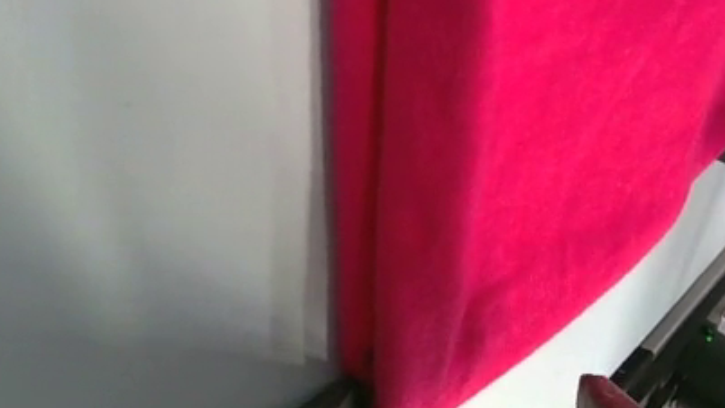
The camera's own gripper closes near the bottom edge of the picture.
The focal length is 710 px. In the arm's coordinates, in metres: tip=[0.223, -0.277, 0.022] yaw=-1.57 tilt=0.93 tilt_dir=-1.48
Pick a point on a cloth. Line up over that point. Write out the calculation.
Cloth: pixel (558, 37)
Going straight down, the gripper lands at: (441, 380)
Offset right in the picture ~ 0.041 m
Offset up in the picture ~ 0.060 m
Picture right, in the arm's axes = (cos(yaw), sin(yaw)) = (cos(-1.57), sin(-1.57)) = (0.001, -1.000)
Picture up, in the arm's axes = (-sin(yaw), cos(yaw)) = (1.000, 0.001)
Move = offset right * picture right + offset up * picture up = 0.041 * (0.001, -1.000) + 0.060 * (1.000, 0.001) = (0.060, -0.041) m
Goal = tip + move = (0.223, -0.277) + (0.060, -0.041) = (0.283, -0.318) m
Distance to move = sqrt(0.060**2 + (-0.041)**2) = 0.073 m
Lined up already (within 0.02 m)? 0.073 >= 0.02, so no
